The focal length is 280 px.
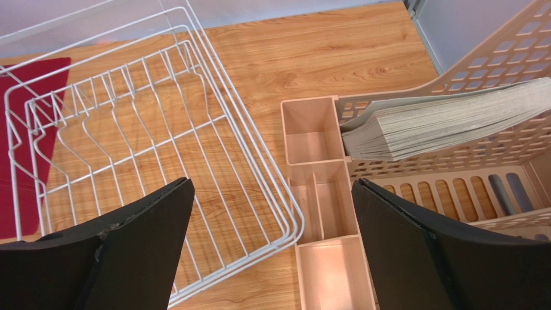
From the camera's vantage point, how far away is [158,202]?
0.109m

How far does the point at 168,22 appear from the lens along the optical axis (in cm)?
49.5

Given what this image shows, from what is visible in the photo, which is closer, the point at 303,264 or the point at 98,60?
the point at 303,264

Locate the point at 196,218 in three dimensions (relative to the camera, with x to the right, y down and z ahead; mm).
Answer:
(-100, 86, 369)

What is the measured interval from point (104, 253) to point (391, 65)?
0.483 m

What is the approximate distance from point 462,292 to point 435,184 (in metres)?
0.350

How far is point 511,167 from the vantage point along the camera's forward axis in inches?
14.56

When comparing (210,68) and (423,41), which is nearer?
(210,68)

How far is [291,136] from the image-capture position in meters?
0.406

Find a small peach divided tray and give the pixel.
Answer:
(323, 212)

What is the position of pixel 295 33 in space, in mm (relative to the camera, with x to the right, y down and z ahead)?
(43, -215, 494)

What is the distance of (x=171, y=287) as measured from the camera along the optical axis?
0.397 ft

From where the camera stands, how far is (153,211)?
0.104 meters

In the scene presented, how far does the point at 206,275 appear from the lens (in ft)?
1.113

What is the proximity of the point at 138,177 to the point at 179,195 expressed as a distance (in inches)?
11.84

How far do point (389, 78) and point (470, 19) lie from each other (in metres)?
0.143

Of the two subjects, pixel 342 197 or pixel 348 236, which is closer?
pixel 348 236

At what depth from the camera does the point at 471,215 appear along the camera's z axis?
350 mm
